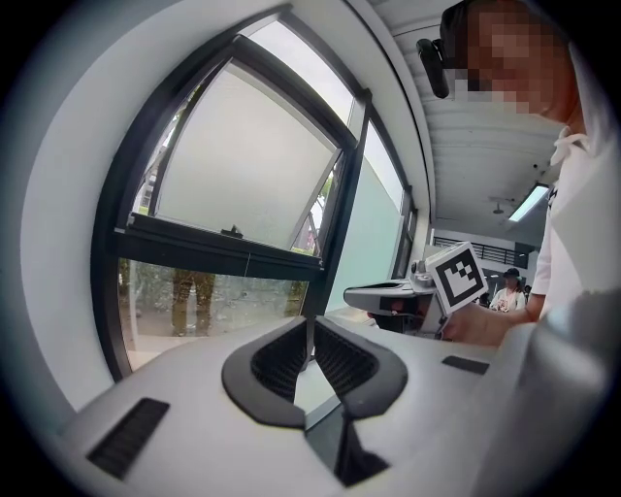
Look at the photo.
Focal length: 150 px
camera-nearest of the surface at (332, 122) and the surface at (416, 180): The surface at (332, 122).
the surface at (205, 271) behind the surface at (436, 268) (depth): 0.271 meters.
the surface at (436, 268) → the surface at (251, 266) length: 0.519 meters.
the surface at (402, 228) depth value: 2.017 meters.
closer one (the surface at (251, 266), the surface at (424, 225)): The surface at (251, 266).
